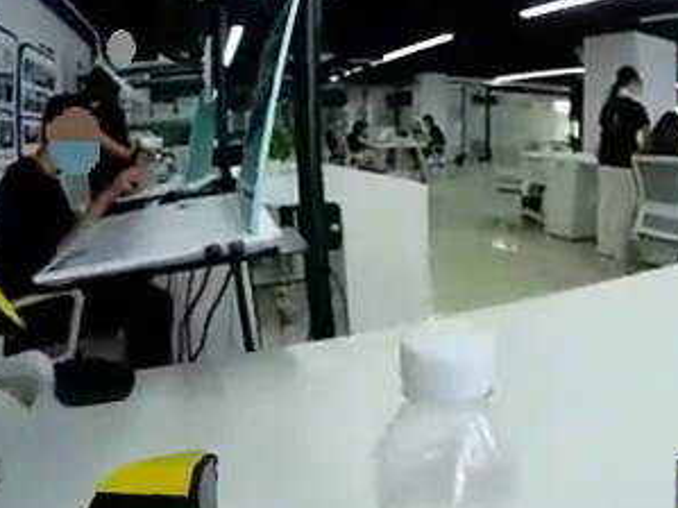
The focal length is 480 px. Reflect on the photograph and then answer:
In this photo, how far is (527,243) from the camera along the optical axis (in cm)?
383.3

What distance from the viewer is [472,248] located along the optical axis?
3806 mm

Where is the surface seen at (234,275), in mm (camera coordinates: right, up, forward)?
(-362, -73, 1619)

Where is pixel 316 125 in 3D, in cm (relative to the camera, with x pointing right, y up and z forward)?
(-3.3, 16.3, 59.9)

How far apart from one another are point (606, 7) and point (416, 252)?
474.1cm

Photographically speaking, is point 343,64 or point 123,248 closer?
point 123,248

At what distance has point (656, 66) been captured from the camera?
4.463m

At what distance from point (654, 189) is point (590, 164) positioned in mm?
1370

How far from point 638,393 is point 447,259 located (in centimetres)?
316.1

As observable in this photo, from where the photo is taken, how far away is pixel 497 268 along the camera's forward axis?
322.8 centimetres

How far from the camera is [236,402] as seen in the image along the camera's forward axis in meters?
0.448

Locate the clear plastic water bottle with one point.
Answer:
(445, 484)

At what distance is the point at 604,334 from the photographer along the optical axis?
1.691 feet

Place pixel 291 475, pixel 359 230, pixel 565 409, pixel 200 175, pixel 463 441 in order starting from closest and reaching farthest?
pixel 463 441 → pixel 291 475 → pixel 565 409 → pixel 200 175 → pixel 359 230

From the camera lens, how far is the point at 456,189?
5387 millimetres

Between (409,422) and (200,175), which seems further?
(200,175)

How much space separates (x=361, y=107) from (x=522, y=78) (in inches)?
81.95

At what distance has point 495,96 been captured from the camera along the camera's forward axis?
5498 millimetres
